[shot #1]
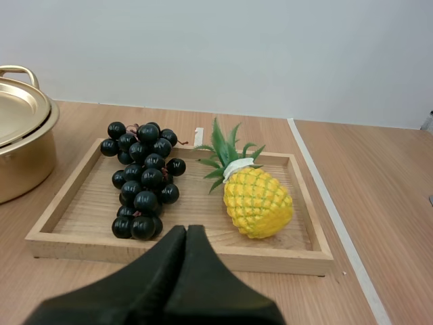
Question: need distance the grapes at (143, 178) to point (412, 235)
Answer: 29.3 centimeters

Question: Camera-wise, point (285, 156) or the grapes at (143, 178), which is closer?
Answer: the grapes at (143, 178)

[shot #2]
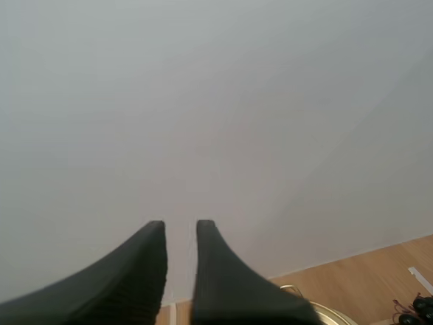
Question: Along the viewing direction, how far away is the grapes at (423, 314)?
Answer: 38.5 centimeters

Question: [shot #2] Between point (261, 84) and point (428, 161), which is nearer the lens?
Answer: point (261, 84)

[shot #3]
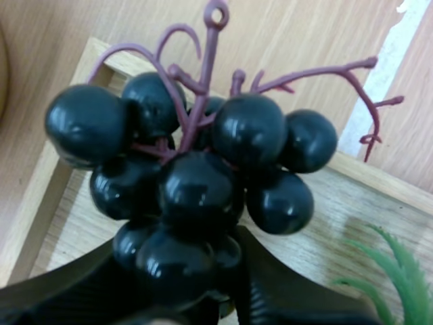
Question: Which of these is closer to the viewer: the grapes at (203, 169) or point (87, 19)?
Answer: the grapes at (203, 169)

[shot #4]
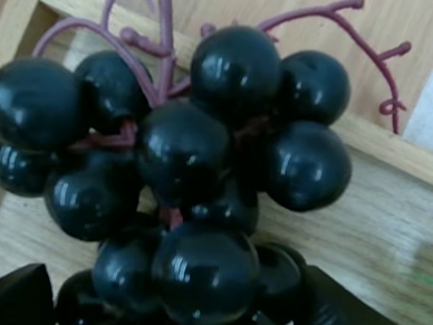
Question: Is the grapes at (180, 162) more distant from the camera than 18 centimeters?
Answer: no

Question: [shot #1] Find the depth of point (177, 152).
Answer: 34.0 centimeters

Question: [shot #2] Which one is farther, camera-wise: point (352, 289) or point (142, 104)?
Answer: point (352, 289)

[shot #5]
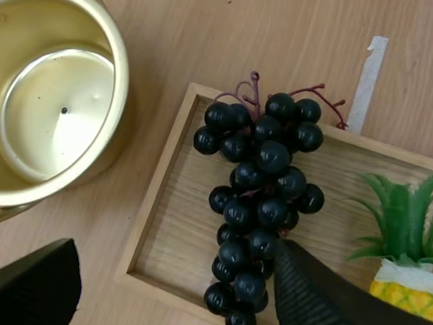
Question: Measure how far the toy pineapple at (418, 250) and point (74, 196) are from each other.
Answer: 25.7 centimeters

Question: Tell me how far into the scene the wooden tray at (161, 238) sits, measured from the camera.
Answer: 27.3 centimeters

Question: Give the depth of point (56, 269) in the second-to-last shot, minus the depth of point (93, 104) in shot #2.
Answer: -24.6 centimeters

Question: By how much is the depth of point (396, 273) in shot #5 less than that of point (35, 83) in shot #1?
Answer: 13.4 centimeters

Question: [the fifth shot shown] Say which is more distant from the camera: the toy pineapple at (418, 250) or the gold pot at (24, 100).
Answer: the gold pot

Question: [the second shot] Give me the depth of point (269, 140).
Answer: 44.0 centimeters

